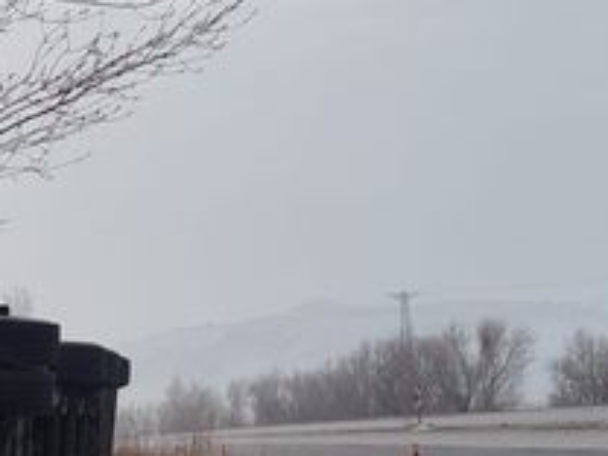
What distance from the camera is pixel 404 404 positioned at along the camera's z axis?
8190cm

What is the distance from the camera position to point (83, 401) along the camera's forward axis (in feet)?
33.6

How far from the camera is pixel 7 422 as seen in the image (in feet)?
23.6

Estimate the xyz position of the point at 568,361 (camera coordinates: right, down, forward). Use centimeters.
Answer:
(1236, 623, 8092)

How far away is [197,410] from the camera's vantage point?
73.9 meters

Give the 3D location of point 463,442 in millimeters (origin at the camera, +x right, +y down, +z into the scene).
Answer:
(2895, 3957, 31479)

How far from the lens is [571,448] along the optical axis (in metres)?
26.1

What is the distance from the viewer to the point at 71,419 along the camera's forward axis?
981 cm

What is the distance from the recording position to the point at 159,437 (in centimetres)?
2021

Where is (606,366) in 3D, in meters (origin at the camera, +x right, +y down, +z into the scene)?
(13.65, 6.27, 78.31)

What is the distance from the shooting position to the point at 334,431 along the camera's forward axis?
4670 cm

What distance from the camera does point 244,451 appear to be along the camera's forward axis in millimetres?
28733
